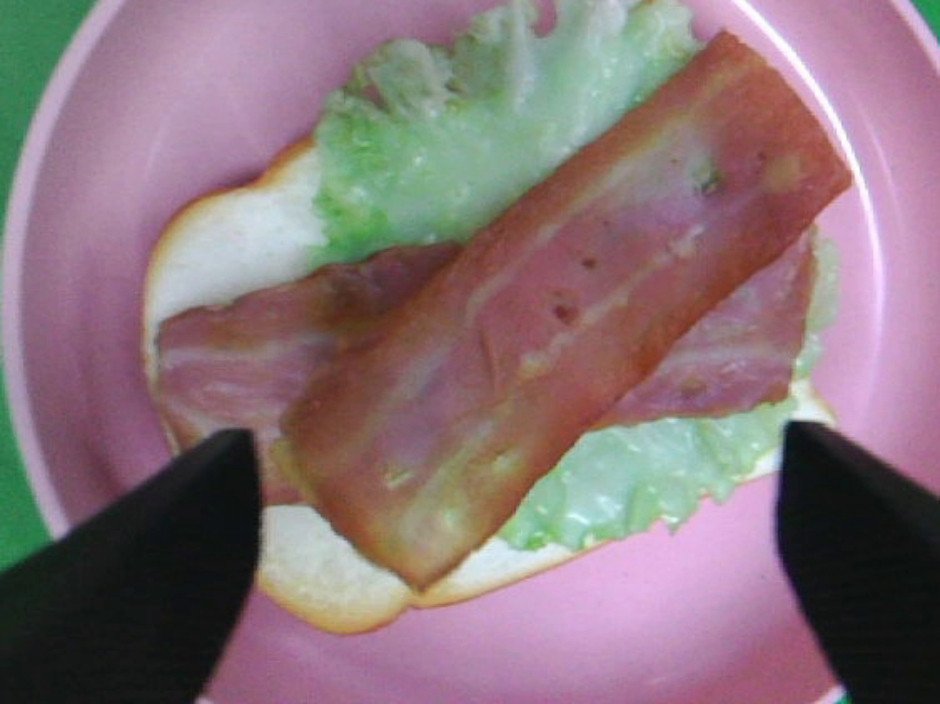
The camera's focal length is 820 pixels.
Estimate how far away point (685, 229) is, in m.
0.155
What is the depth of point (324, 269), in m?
0.162
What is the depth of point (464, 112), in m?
0.168
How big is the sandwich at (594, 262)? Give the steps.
Real size ≈ 14.3 cm
Opposite edges: (162, 416), (846, 173)
Apparent size = sqrt((846 - 162)^2 + (416 - 173)^2) = 726 px
